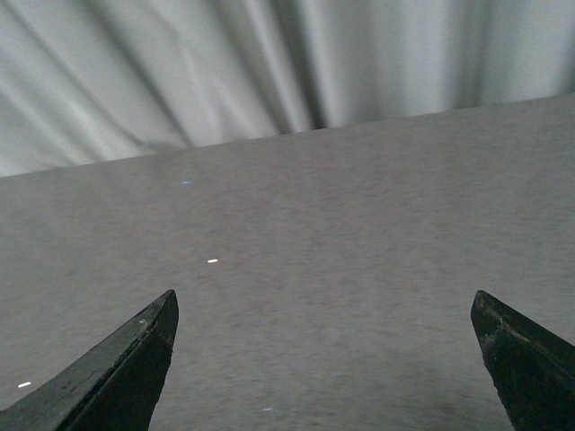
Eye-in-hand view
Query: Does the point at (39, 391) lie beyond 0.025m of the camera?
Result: yes
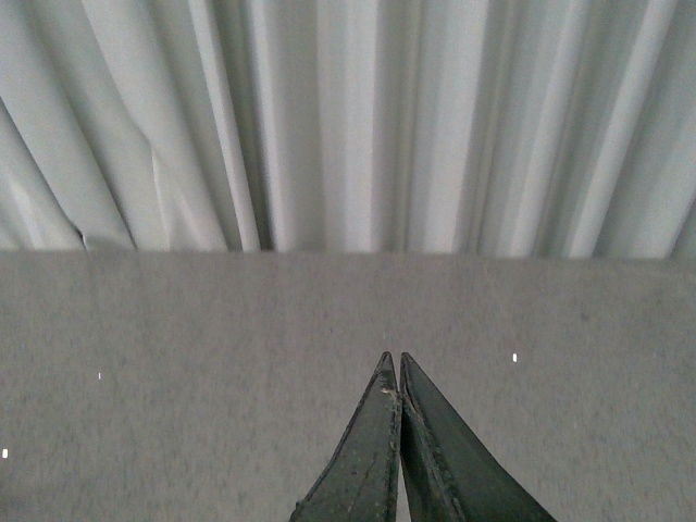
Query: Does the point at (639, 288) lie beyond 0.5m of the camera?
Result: yes
